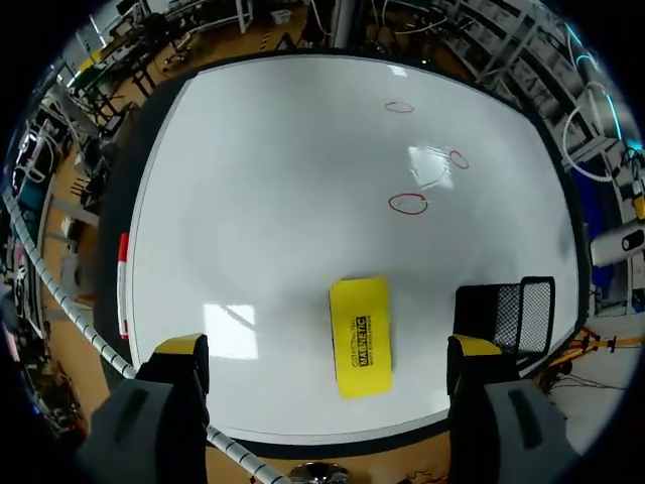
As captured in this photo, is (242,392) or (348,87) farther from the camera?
(348,87)

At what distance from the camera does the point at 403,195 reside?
8.78 inches

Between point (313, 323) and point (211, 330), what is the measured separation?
10.8 centimetres

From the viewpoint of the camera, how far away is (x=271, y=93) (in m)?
0.246

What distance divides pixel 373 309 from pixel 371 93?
0.982ft

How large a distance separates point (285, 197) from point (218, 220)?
77 mm

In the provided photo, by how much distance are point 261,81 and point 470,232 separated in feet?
1.238

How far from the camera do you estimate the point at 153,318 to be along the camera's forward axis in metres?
0.177

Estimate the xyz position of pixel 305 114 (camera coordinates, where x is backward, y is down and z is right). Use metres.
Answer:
(-0.239, -0.174, -0.029)

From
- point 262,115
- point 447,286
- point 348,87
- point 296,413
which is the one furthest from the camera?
point 348,87

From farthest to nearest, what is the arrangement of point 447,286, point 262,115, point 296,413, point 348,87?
point 348,87 > point 262,115 > point 447,286 > point 296,413

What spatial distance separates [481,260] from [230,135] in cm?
35.6

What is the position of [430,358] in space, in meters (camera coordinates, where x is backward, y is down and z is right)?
(-0.189, 0.121, 0.113)

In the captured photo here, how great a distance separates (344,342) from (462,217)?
20.0 cm

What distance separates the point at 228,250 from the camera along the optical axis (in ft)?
0.653

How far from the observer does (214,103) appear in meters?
0.239

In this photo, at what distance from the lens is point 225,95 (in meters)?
0.243

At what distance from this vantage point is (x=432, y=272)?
20.8 centimetres

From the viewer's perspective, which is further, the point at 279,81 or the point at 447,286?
the point at 279,81

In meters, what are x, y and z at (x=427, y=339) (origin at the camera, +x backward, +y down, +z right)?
(-0.193, 0.098, 0.107)

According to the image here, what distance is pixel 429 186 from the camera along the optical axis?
228 millimetres

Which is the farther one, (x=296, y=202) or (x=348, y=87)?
(x=348, y=87)

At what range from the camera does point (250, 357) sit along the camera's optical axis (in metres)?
0.180
